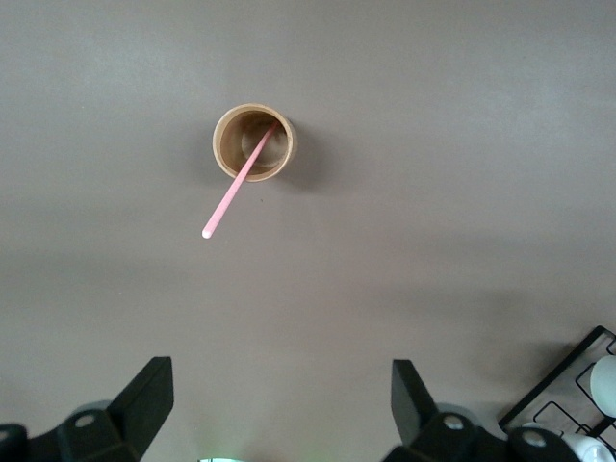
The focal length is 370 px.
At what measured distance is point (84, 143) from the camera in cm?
51.1

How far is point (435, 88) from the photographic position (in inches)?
18.97

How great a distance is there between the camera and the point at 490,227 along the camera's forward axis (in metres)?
0.524

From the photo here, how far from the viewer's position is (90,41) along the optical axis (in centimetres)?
47.9

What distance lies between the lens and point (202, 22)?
0.471 metres

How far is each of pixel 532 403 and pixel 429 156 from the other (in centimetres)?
42.3

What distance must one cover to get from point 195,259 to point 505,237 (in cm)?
44.8

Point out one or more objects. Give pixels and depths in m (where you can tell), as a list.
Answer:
- tan-brown cup (252, 142)
- black rack (563, 385): 0.571 m
- chopstick (234, 191): 0.365 m

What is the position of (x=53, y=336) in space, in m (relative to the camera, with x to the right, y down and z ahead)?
(-0.408, 0.165, 0.585)

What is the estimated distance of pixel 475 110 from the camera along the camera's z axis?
487 mm

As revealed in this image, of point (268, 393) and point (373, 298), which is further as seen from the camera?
point (268, 393)

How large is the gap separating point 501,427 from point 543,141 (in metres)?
0.449

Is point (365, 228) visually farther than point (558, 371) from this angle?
No

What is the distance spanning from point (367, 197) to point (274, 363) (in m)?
0.296

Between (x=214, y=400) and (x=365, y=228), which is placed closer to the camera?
(x=365, y=228)

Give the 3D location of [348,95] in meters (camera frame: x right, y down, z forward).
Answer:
(0.050, -0.179, 0.487)

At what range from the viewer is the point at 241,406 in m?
0.607

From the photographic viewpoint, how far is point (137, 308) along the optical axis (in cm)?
56.9
